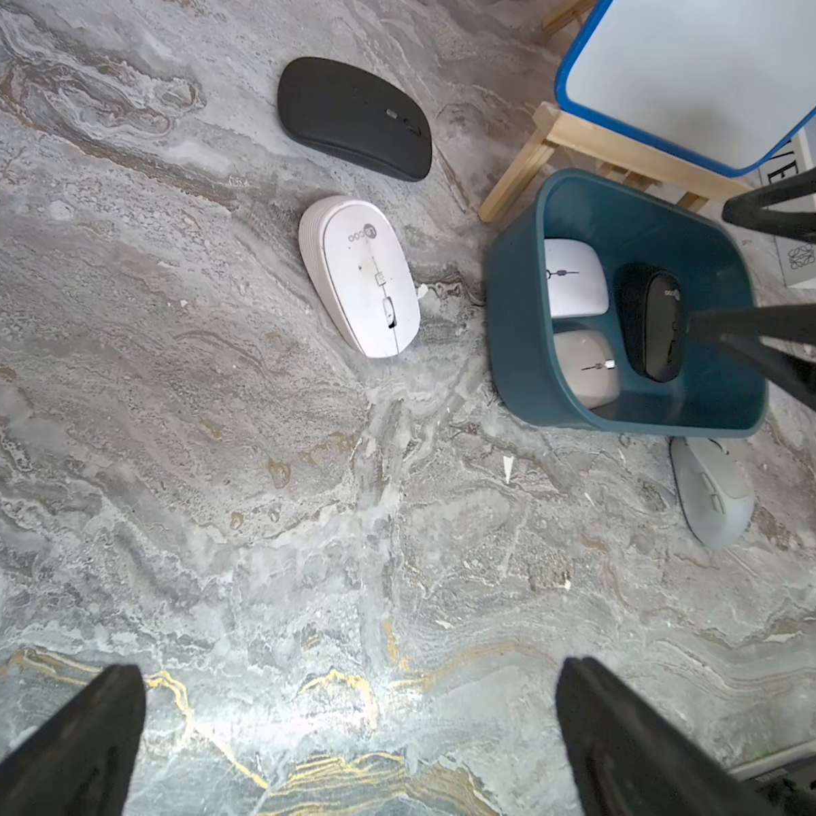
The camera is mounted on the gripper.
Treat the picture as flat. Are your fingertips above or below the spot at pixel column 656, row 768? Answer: Above
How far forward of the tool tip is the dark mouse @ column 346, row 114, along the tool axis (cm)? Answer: 27.7
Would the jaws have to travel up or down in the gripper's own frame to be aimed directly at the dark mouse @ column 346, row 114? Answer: up
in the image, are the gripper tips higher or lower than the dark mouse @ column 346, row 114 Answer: Lower
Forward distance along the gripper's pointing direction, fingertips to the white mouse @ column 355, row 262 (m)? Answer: 0.212
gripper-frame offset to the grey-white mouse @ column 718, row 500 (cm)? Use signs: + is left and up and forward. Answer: [-29.7, -13.6, 23.8]
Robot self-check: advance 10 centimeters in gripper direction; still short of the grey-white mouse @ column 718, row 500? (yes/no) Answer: Yes
